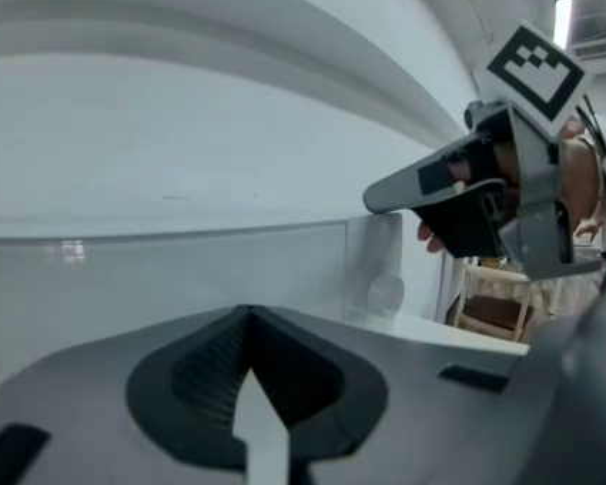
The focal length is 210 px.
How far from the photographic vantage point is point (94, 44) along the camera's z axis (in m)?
0.169

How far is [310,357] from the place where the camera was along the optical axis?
77 millimetres

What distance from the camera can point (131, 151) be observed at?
0.901 feet

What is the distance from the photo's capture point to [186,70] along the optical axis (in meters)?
0.303

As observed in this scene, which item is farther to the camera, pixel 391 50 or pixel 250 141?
pixel 391 50

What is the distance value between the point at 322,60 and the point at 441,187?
2.174 ft

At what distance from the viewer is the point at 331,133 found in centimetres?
59.7

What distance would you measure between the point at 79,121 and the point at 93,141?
0.048 meters

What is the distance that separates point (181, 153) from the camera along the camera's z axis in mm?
335

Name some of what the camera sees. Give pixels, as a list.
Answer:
- door [83,294]
- round knob [384,294]

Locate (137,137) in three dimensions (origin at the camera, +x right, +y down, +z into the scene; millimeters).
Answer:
(-288, -180, 276)

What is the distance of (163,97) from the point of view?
11.37 inches

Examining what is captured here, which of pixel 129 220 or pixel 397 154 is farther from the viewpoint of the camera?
pixel 397 154

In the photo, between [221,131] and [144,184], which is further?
[221,131]

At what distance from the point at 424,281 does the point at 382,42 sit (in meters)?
1.197

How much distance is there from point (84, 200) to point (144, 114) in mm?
191

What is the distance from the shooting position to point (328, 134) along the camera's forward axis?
23.24 inches

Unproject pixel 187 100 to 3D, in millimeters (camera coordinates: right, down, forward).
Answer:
(-220, -278, 321)
